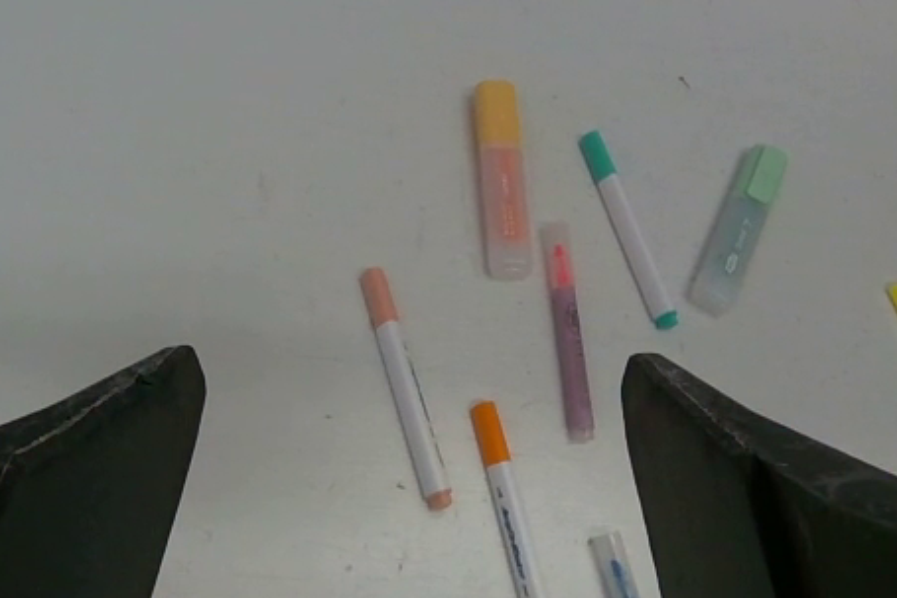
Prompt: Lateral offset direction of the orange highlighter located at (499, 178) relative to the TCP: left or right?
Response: Right.

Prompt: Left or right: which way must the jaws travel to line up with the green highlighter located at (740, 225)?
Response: Right.

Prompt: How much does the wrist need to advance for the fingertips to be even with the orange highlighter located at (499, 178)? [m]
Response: 0.23 meters.

